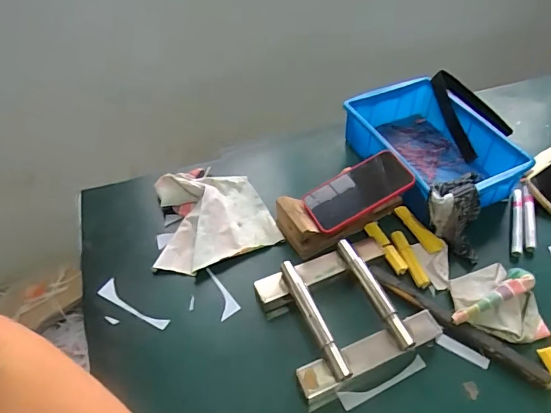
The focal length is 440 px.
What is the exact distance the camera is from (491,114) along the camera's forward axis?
0.788m

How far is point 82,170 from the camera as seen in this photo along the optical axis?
154.1 centimetres

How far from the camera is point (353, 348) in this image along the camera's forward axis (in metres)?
0.553

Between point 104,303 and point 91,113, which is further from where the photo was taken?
point 91,113

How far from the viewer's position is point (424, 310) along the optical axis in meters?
0.579

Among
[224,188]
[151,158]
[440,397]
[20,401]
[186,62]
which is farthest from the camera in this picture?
[151,158]

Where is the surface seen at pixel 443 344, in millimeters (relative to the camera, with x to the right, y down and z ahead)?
(223, 183, 572)

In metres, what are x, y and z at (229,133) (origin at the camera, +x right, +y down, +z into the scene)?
(-0.157, -0.250, 1.531)

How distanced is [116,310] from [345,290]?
1.055 ft

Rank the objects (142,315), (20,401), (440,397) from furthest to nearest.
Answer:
(142,315), (440,397), (20,401)

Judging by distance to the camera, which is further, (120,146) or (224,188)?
(120,146)

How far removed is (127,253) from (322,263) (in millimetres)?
296

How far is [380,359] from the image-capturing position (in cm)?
54.2

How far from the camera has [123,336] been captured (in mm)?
610

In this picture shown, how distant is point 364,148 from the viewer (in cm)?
78.9

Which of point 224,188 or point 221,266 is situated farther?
point 224,188

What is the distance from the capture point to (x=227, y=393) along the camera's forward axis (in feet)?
1.832

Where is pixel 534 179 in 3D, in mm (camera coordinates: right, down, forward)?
(445, -46, 731)

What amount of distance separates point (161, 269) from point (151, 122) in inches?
36.23

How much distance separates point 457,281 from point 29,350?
537 millimetres

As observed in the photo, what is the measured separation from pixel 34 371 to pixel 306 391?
33.0 cm

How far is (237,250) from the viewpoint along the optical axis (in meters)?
0.678

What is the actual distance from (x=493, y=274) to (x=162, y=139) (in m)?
1.179
